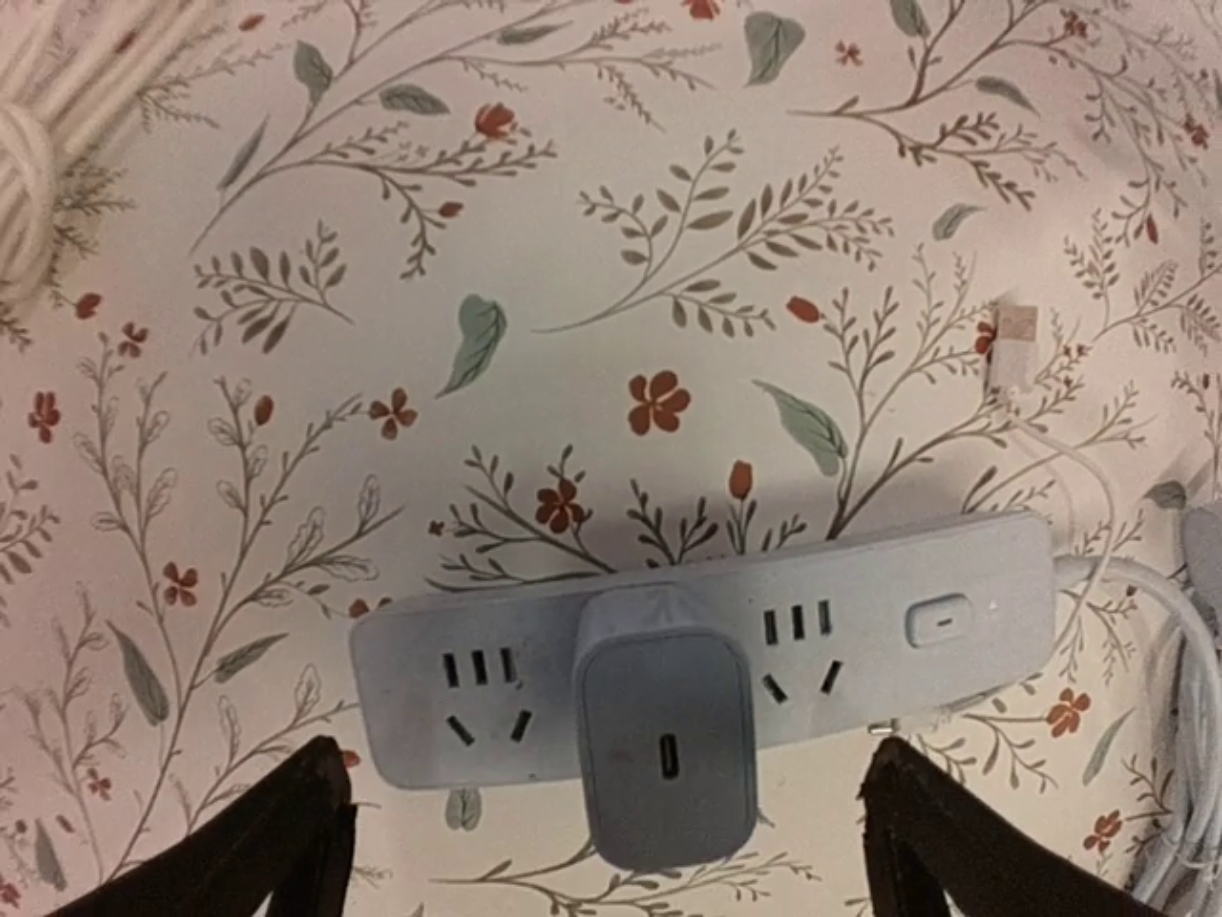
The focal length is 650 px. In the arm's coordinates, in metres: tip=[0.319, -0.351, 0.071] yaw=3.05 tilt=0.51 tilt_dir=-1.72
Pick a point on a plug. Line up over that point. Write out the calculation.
Plug: pixel (659, 679)
Where the gripper would land: (607, 785)
Error right in the image ≈ 0.008 m
Error up in the image ≈ 0.018 m
Image right, in the arm's axes = (cos(yaw), sin(yaw)) = (cos(3.05), sin(3.05)) = (-0.996, 0.091)
Image up, in the arm's axes = (-sin(yaw), cos(yaw)) = (-0.091, -0.996)
Move = error right × image right + error up × image up = 0.008 × (-0.996, 0.091) + 0.018 × (-0.091, -0.996) = (-0.010, -0.017) m
Goal = tip + move = (0.319, -0.351) + (-0.010, -0.017) = (0.309, -0.368) m
Distance to move = √((-0.010)² + (-0.017)²) = 0.01972 m
Lined up already (within 0.02 m)? 0.01972 < 0.02, so yes
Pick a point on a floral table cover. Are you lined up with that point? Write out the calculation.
Floral table cover: pixel (443, 295)
Where the gripper would land: (607, 785)
Error right in the image ≈ -0.041 m
Error up in the image ≈ 0.099 m
Image right, in the arm's axes = (cos(yaw), sin(yaw)) = (cos(3.05), sin(3.05)) = (-0.996, 0.091)
Image up, in the arm's axes = (-sin(yaw), cos(yaw)) = (-0.091, -0.996)
Move = error right × image right + error up × image up = -0.041 × (-0.996, 0.091) + 0.099 × (-0.091, -0.996) = (0.032, -0.102) m
Goal = tip + move = (0.319, -0.351) + (0.032, -0.102) = (0.351, -0.453) m
Distance to move = √(0.032² + (-0.102)²) = 0.107 m
Lined up (within 0.02 m)? 0.107 ≥ 0.02, so no
